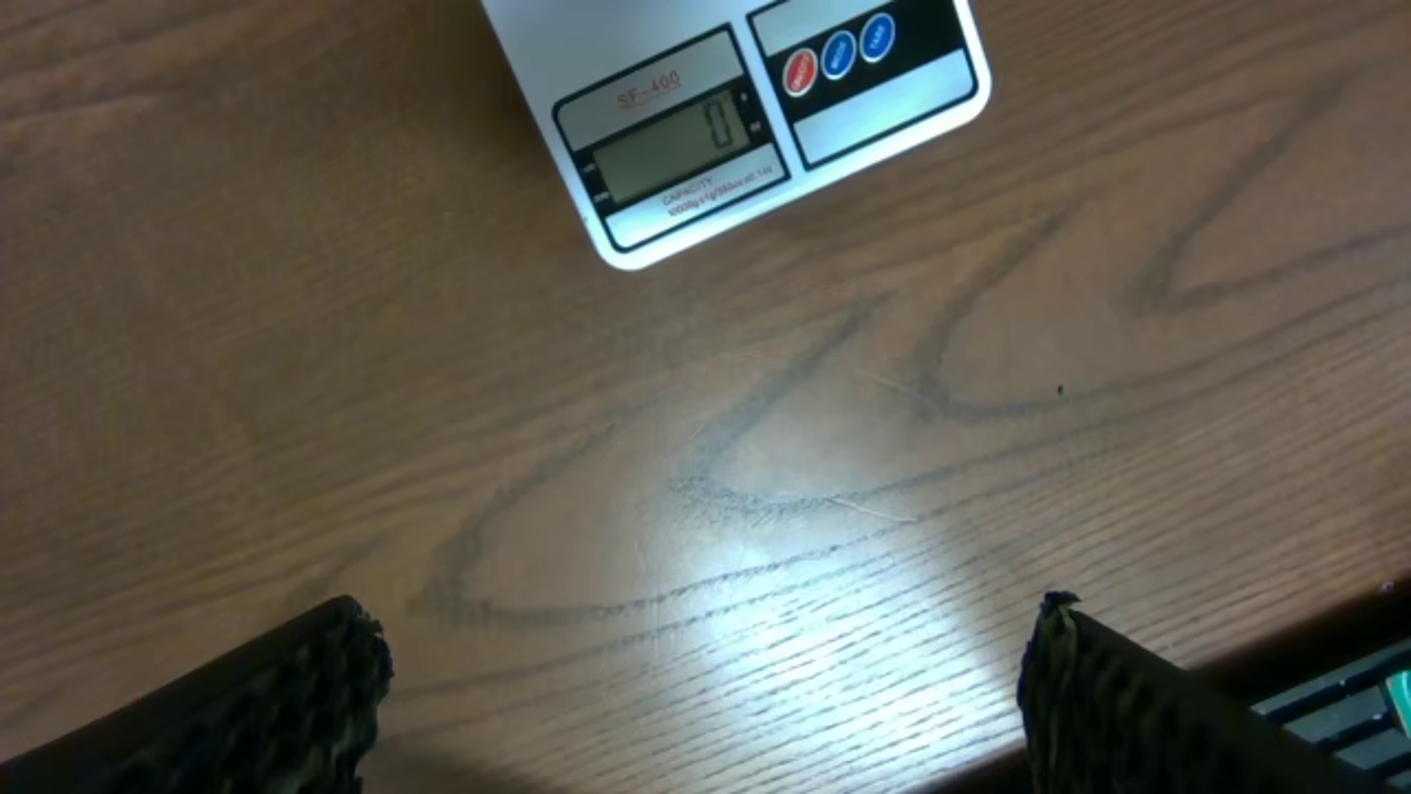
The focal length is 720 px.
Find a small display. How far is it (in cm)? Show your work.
Position in the image: (697, 135)
Edges: (604, 180), (739, 116)
Size in pixels = sqrt((739 - 604)**2 + (180 - 116)**2) = 149 px
Physical size ~ 5.2 cm
Depth = focal length * physical size / size in pixels = 720 * 5.2 / 149 = 25.1 cm
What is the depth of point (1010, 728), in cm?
29.3
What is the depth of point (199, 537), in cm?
28.1
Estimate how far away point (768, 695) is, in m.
0.291
